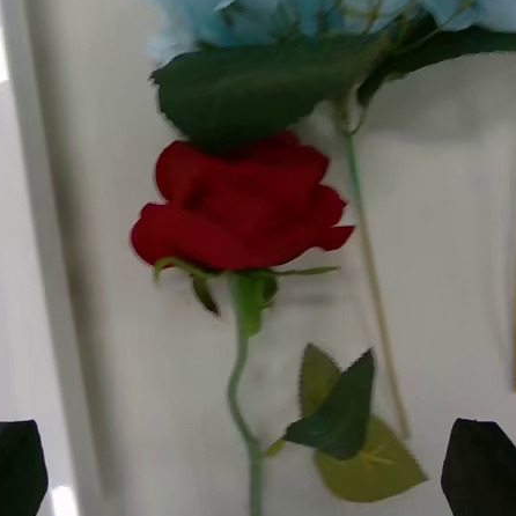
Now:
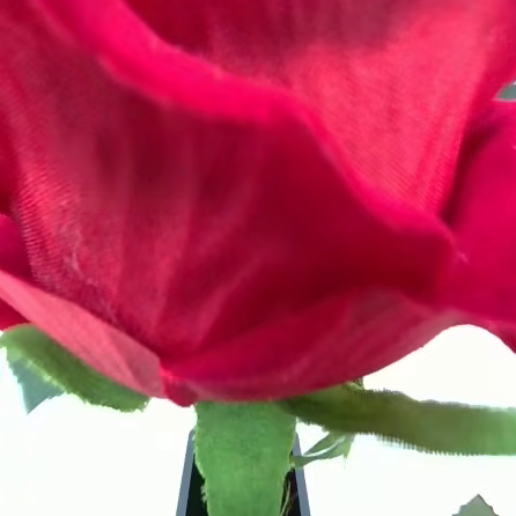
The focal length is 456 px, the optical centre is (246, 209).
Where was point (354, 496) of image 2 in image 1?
[474, 344]
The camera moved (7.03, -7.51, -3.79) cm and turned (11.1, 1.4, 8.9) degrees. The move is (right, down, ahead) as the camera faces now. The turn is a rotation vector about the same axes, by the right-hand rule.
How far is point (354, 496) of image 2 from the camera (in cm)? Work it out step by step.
Match in image 1: (474, 344)
Lens distortion: small
Corrected for the turn = (474, 344) rotated by (-11.1, -1.4, -8.9) degrees = (502, 405)
Disparity in x = 502 − 354 = 148 px
Pixels from centre = 502 − 246 = 256 px
Depth = (focal length × move right − pixels from centre × move ahead) / disparity = (456 × 7.03 − 256 × (-3.79)) / 148 = (3205.68 − (-970.24)) / 148 = 4175.92 / 148 = 28.2 cm
